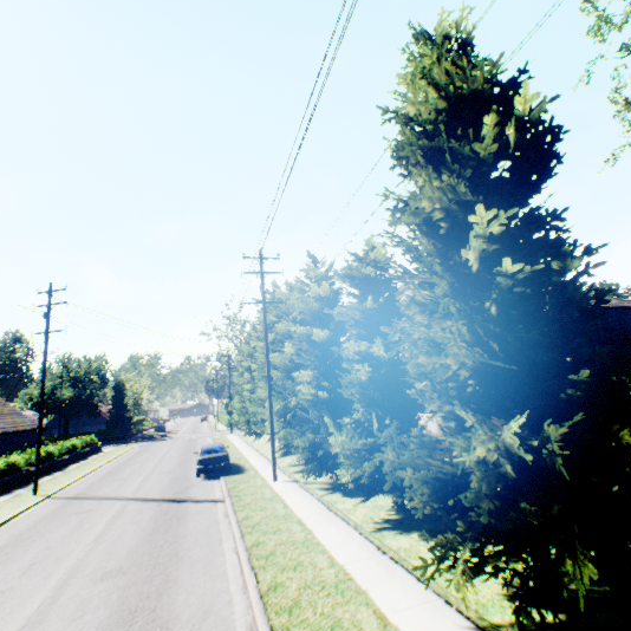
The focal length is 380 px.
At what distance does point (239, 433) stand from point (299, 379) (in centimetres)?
3672

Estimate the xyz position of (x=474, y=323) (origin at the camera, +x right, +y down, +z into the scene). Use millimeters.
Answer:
(2786, 123, 6630)

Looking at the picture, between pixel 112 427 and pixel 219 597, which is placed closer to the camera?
pixel 219 597

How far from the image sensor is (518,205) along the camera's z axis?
7.15 m

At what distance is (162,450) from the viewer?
126 ft

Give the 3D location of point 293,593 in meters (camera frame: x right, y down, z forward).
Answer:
(-0.43, 5.55, 7.73)

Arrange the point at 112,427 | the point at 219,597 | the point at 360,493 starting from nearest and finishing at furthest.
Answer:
1. the point at 219,597
2. the point at 360,493
3. the point at 112,427

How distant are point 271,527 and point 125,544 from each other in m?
4.53

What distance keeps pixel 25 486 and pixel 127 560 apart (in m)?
19.2

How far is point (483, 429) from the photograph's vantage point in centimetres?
571

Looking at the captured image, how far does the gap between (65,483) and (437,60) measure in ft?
93.4

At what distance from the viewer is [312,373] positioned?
1721 cm

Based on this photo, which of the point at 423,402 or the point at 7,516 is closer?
the point at 423,402

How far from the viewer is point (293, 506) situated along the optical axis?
13935mm

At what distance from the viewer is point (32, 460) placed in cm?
2752

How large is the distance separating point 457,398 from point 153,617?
7.35m

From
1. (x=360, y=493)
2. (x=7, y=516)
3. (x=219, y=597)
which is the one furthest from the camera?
(x=7, y=516)

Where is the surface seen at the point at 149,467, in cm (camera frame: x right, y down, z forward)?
(-1205, 1100, 2780)

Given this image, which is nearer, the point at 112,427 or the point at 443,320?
the point at 443,320

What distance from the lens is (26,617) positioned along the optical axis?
7.98 meters

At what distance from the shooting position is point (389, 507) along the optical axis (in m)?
13.1

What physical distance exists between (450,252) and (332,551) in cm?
782

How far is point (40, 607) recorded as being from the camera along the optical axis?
833 cm
